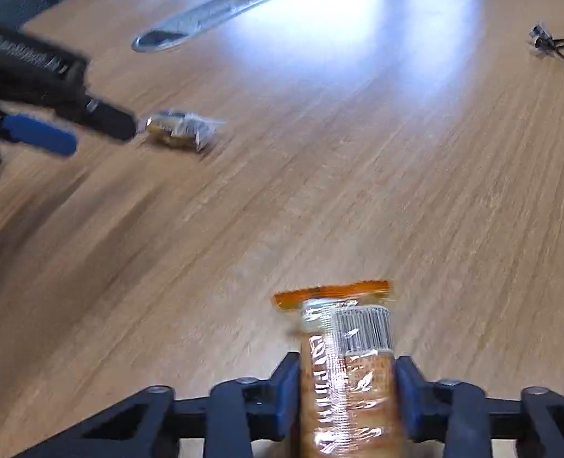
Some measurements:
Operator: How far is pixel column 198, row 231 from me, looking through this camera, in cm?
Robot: 22.8 centimetres
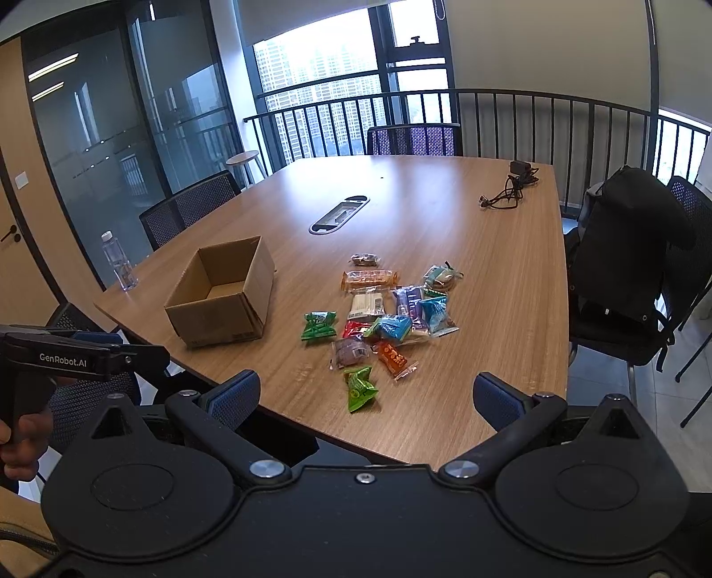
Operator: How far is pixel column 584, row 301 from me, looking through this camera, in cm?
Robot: 76.4 centimetres
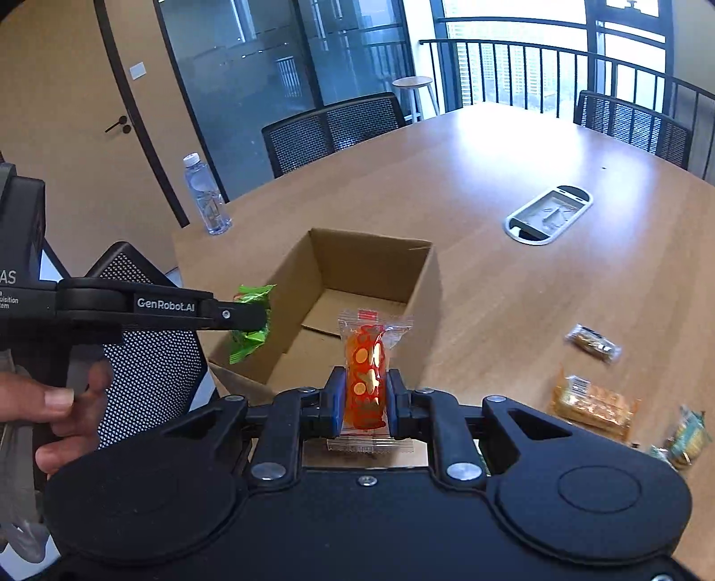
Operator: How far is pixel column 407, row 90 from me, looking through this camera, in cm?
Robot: 204.4 centimetres
